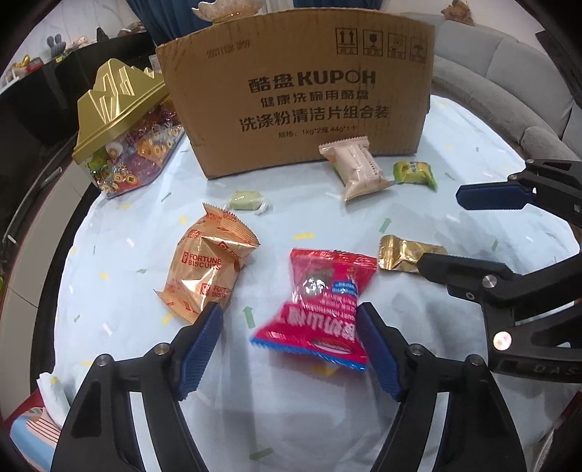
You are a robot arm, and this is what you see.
The green packet at (414, 174) sits 17 centimeters from the camera.
In the real scene, the red packet at (319, 300) and the tall cardboard box at (298, 98) are separated by 15 centimeters, point to point.
The spot at pixel (243, 257) has a depth from the camera of 14 centimeters.
The tall cardboard box at (298, 98) lies at roughly 15 centimeters from the camera.
From the viewpoint of this photo, the pale candy at (247, 202) is 18 centimeters away.
Between the table at (120, 290) and the orange biscuit bag at (207, 265), the one that lies farther from the camera is the table.
The range offset of the beige packet at (358, 170) beyond the red packet at (319, 300) is 6 centimeters.
The real-world distance between the green packet at (414, 174) and the table at (120, 290) is approximately 29 centimeters.
